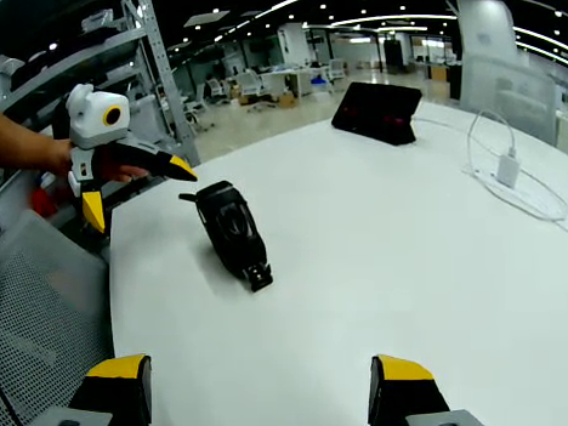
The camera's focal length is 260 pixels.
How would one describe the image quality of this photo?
Slightly soft, with wide-angle distortion
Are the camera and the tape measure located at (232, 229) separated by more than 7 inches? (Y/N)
Y
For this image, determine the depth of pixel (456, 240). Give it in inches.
9.7 inches
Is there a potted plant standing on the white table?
No, there is no potted plant on the table.
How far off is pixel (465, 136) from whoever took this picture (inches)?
20.0 inches
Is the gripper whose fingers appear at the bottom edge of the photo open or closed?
Wide open
